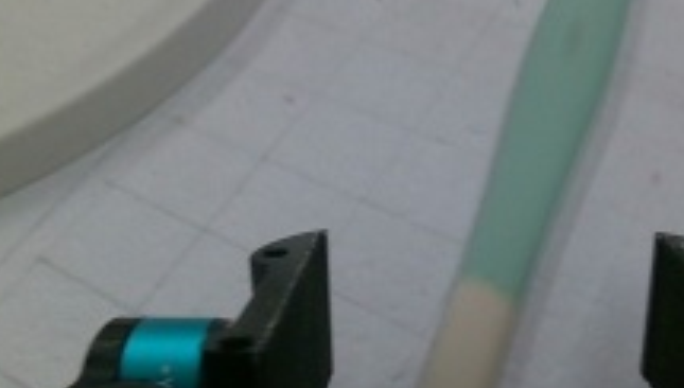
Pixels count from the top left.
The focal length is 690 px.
Distance of the surface at column 672, row 287 from the lens, in centimetres? No need to be exact.
8 cm.
Guess how far the surface at column 590, row 256 is from the lens. [centimetres] No need to be exact.
12 cm.
Work out whether the surface at column 74, row 291 or the surface at column 586, row 1 is the more distant one.
The surface at column 586, row 1.
Check if the surface at column 380, row 316 is closer to camera than the surface at column 23, row 33.
Yes.
Could you estimate how far the surface at column 536, row 310 is from the camera, in centimetres? No need to be exact.
11 cm.
How far from the surface at column 590, row 256 is the surface at column 586, row 1, in centimetres? No need to be exact.
7 cm.
Please estimate how far the surface at column 74, row 291 lies from the surface at column 672, row 287. [centimetres] No need to be exact.
10 cm.
